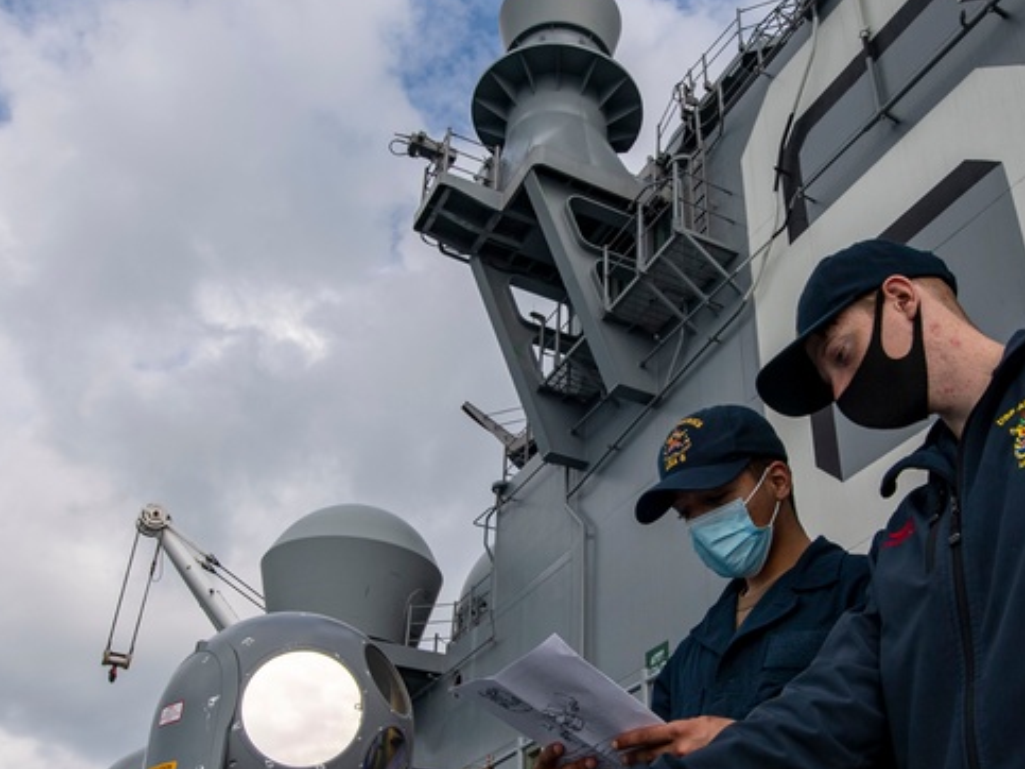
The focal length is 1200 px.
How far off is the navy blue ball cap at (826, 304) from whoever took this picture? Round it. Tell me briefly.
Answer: Roughly 1.6 meters from the viewpoint.
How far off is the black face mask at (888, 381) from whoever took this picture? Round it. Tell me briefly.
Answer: Roughly 1.6 meters from the viewpoint.
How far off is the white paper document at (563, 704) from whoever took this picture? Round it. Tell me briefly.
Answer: Roughly 1.6 meters from the viewpoint.
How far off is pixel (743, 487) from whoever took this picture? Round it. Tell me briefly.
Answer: Roughly 2.2 meters from the viewpoint.
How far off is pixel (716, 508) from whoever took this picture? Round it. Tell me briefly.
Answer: Roughly 2.2 meters from the viewpoint.
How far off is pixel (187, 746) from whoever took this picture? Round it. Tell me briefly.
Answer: Roughly 2.2 meters from the viewpoint.
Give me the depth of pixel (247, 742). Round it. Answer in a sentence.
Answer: It's roughly 2.2 meters from the lens.
